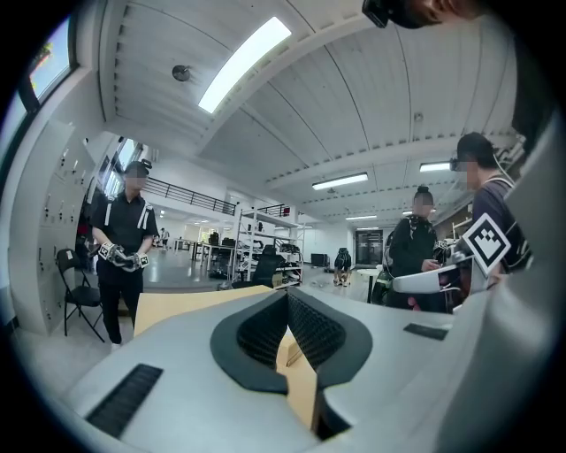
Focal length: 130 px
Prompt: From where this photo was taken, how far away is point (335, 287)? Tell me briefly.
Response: The z-distance from the camera to point (335, 287) is 3.605 m.

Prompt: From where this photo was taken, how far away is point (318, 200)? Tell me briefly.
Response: The z-distance from the camera to point (318, 200) is 4.447 m.

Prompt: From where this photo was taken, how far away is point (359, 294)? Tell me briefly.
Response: The z-distance from the camera to point (359, 294) is 3.025 m.

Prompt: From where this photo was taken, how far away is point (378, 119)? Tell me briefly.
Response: The z-distance from the camera to point (378, 119) is 1.311 m.

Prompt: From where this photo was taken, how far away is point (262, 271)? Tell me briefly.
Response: The z-distance from the camera to point (262, 271) is 2.250 m.

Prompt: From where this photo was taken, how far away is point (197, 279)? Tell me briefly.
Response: The z-distance from the camera to point (197, 279) is 2.436 m.

